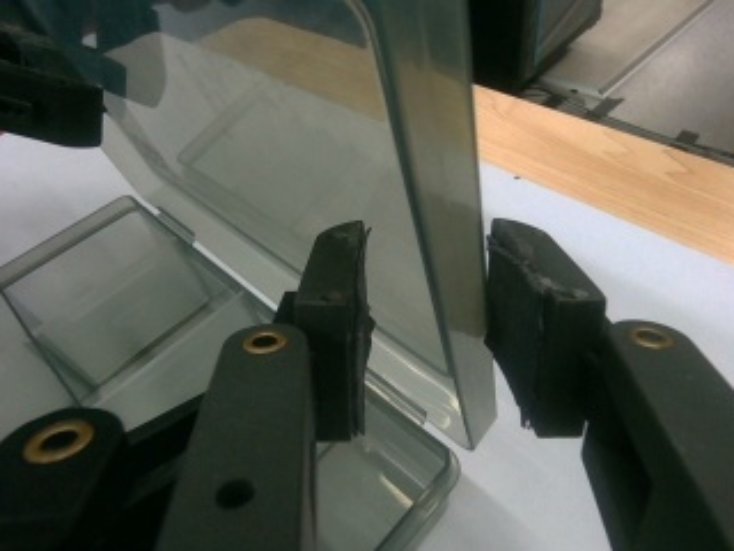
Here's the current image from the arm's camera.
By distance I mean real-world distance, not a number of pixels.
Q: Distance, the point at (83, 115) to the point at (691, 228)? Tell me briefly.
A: That's roughly 28.9 cm.
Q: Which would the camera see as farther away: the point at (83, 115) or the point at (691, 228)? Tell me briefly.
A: The point at (691, 228) is farther.
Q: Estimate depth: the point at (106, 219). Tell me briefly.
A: It's 23.6 cm away.
